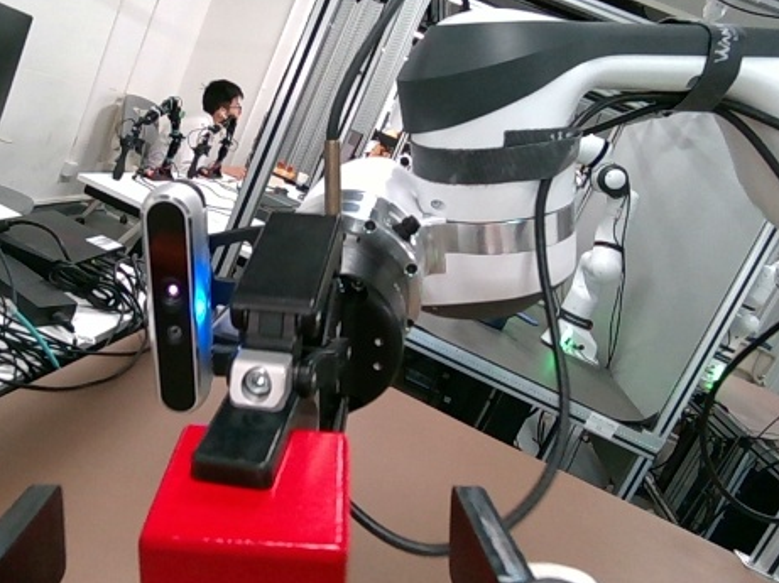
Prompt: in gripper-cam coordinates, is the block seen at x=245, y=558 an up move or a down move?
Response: down

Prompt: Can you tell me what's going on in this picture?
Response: A white robot arm with a black gripper and a camera is at a red block over a brown tabletop, with more robot arms, cables and a seated person in the background.

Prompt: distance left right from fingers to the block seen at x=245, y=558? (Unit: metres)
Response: left by 0.004

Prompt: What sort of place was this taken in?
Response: It looks like a robotics lab or workshop.

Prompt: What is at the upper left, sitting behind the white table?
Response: A person with dark hair

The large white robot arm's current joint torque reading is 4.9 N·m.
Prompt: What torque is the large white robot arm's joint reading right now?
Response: 4.9 N·m

